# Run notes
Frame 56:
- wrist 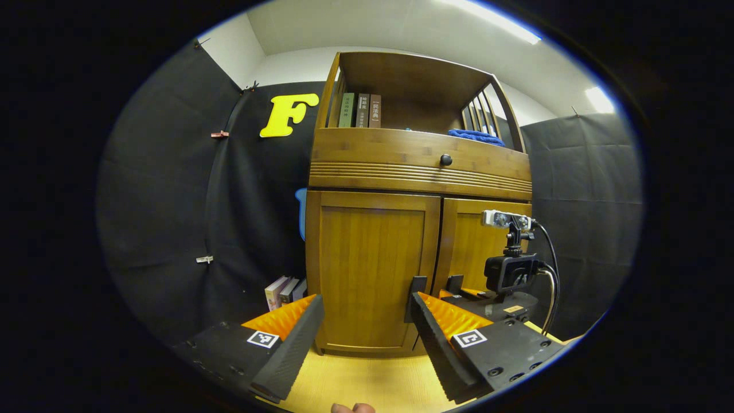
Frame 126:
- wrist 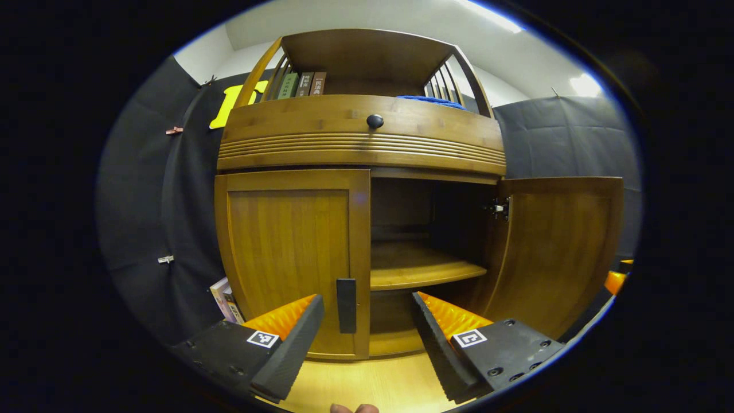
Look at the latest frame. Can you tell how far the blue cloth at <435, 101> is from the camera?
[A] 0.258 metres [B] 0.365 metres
[B]
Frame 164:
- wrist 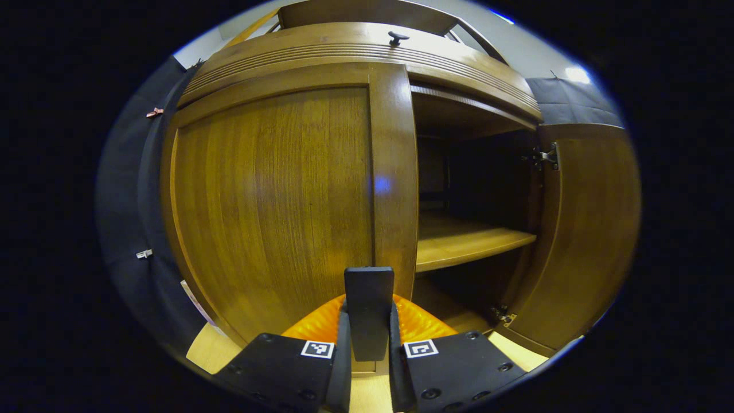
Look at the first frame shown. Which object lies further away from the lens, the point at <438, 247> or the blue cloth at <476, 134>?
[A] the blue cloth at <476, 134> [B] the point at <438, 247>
[A]
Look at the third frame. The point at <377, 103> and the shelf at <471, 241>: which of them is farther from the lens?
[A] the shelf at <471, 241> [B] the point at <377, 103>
[A]
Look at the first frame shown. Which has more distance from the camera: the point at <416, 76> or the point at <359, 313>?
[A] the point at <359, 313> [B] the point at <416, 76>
[B]
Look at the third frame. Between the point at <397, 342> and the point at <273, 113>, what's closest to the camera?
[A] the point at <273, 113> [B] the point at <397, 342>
[B]
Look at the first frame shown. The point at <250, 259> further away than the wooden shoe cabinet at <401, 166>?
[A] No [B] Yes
[B]
